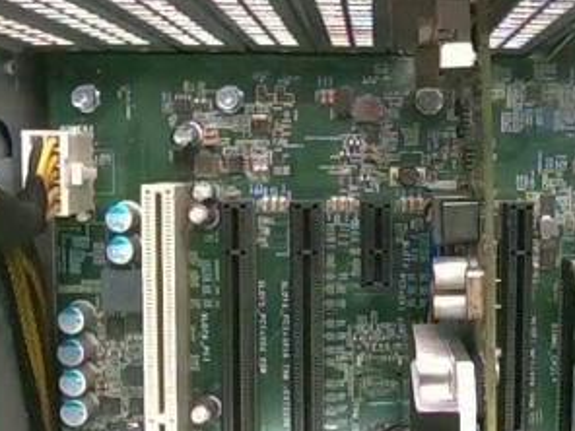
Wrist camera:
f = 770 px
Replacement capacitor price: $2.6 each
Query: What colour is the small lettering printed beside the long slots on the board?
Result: White
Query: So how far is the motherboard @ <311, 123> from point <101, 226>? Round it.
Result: Close to 0.07 m.
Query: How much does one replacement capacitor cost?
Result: $2.6 each
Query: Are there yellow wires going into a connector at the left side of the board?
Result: Yes, yellow wires run into a connector at the left.
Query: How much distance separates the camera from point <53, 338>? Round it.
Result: That's 0.23 m.
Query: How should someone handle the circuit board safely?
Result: Turn off the power, ground yourself against static, and hold the board by its edges.
